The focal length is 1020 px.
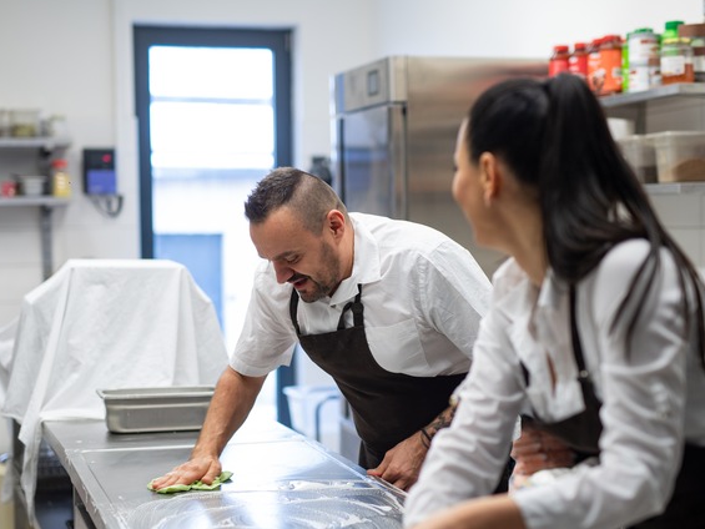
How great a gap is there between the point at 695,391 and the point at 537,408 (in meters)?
0.19

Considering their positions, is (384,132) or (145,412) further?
(384,132)

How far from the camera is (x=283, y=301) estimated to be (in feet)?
7.50

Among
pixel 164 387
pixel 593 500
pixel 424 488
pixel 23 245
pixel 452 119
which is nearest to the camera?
pixel 593 500

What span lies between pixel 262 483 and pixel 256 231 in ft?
1.66

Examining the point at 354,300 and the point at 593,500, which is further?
the point at 354,300

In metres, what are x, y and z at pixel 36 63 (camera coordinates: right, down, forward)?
(-1.62, -1.03, 5.22)

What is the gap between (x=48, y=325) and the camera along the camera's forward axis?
10.0 ft

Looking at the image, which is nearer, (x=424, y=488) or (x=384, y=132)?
(x=424, y=488)

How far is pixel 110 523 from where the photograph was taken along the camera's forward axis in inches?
69.5

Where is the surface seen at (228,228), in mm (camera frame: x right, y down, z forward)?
(-680, -196, 5618)

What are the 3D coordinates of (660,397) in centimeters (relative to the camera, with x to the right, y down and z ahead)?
(30, 13, 99)

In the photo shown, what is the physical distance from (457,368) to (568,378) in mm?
1087

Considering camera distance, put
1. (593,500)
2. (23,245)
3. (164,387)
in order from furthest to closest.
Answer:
1. (23,245)
2. (164,387)
3. (593,500)

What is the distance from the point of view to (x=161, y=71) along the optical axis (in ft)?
18.0

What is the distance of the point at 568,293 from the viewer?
43.7 inches

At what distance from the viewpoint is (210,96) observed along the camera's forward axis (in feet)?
18.3

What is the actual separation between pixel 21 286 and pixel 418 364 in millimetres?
3573

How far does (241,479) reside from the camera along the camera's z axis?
2.09 metres

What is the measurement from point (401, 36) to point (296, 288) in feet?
11.4

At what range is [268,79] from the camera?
18.7 ft

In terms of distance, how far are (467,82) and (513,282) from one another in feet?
9.71

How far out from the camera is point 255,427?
2.68 meters
